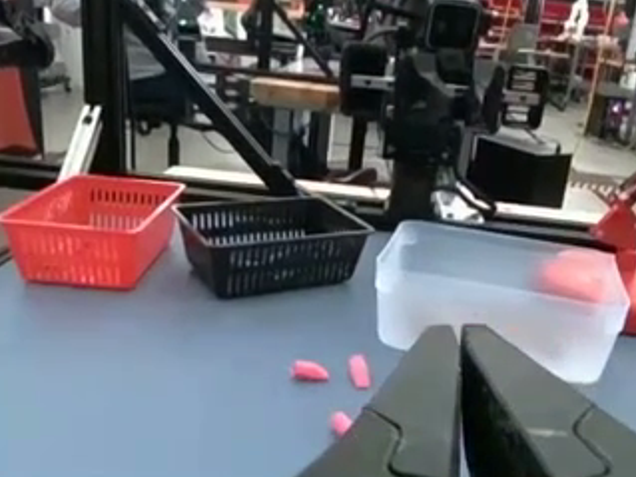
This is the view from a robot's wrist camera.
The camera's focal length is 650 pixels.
what is distance of the surface at (x=633, y=314) to the camera
(A) 52.8 centimeters (B) 31.9 centimeters (C) 19.2 centimeters (D) 11.6 centimeters

(A)

Please tell me the depth of the surface at (x=4, y=258) as seen from the camera.
(A) 57.8 centimeters (B) 108.4 centimeters (C) 30.8 centimeters

(A)

Depth of the surface at (x=589, y=16) from the viewer?
(A) 140.0 centimeters (B) 252.5 centimeters (C) 455.5 centimeters (D) 77.6 centimeters

(C)

Could you estimate how far the surface at (x=601, y=280) is from the camera?
(A) 53.1 centimeters (B) 29.4 centimeters

(A)

